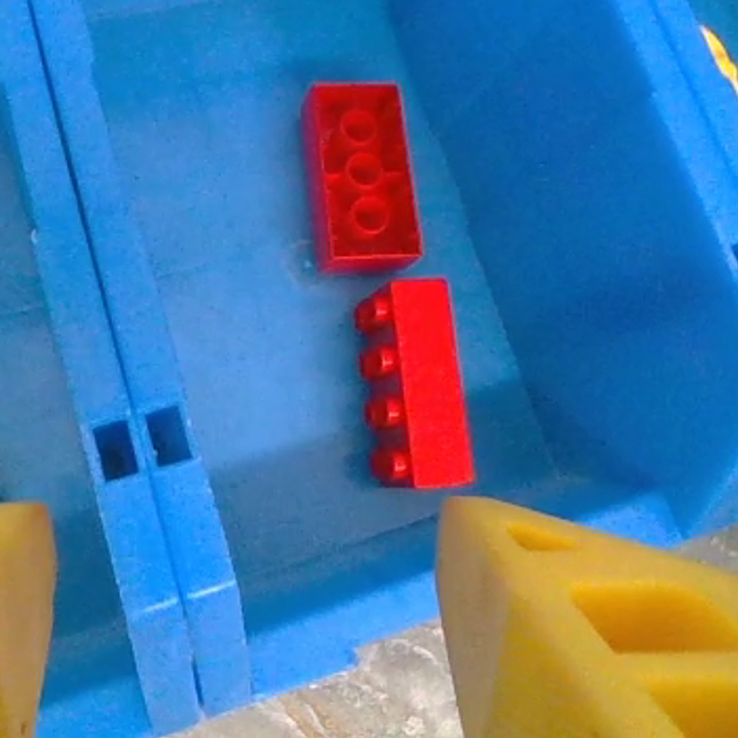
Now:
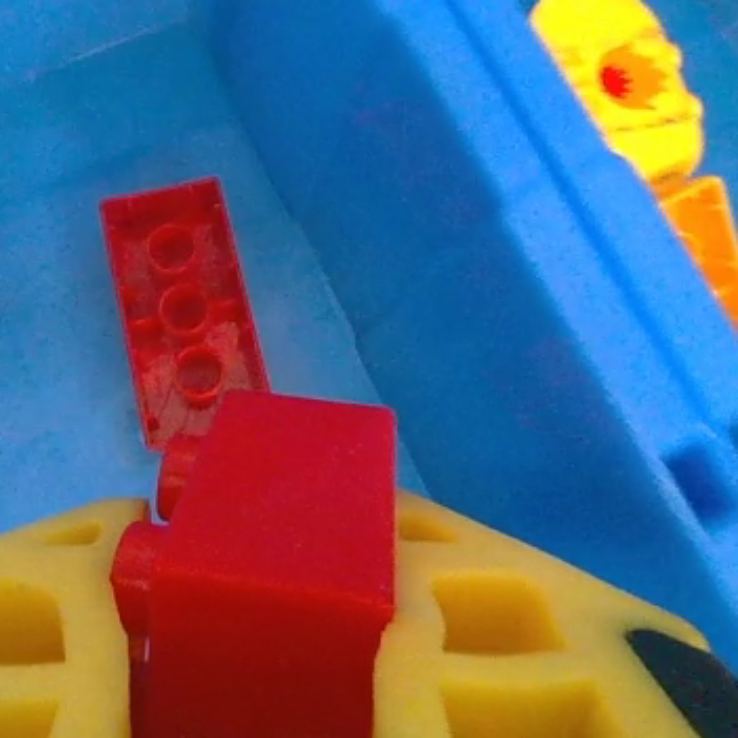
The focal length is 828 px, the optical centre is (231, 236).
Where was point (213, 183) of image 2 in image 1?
[394, 88]
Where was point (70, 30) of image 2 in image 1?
out of view
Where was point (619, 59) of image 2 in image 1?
hidden
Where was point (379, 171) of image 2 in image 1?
[547, 81]
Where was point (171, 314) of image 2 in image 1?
[354, 172]
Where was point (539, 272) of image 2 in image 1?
[671, 133]
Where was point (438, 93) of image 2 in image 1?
[622, 20]
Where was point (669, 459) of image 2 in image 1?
[734, 245]
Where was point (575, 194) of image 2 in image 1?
[697, 94]
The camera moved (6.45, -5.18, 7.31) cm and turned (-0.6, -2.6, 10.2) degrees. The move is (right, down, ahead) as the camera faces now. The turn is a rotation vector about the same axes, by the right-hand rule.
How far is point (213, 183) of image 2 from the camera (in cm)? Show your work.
Match in image 1: (394, 88)
Lens distortion: small
Corrected for the turn = (394, 88) rotated by (0.6, 2.6, -10.2) degrees = (404, 47)
Disparity in x = 404 - 213 = 191 px
Pixels from centre = 404 - 231 = 173 px
Depth = (focal length * move right - pixels from centre * move ahead) / disparity = (828 * 6.45 - 173 * 7.31) / 191 = (5340.6 - 1264.63) / 191 = 4075.97 / 191 = 21.3 cm
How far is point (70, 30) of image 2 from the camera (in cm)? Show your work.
Match in image 1: out of view, so can't triangulate
Depth by eye ≈ 23.1 cm
